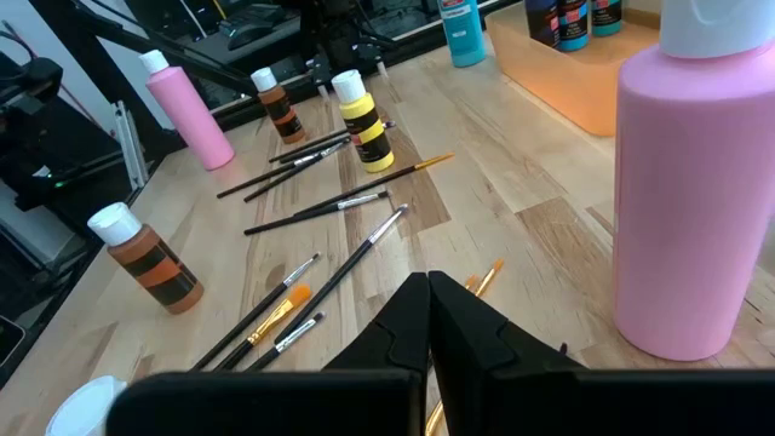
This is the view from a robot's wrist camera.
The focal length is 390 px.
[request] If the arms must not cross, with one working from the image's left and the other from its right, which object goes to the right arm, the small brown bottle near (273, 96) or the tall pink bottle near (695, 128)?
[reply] the tall pink bottle
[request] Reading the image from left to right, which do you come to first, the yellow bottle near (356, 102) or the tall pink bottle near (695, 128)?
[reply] the yellow bottle
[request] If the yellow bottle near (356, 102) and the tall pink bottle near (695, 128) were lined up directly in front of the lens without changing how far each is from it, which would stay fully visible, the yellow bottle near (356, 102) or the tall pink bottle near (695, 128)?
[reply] the tall pink bottle
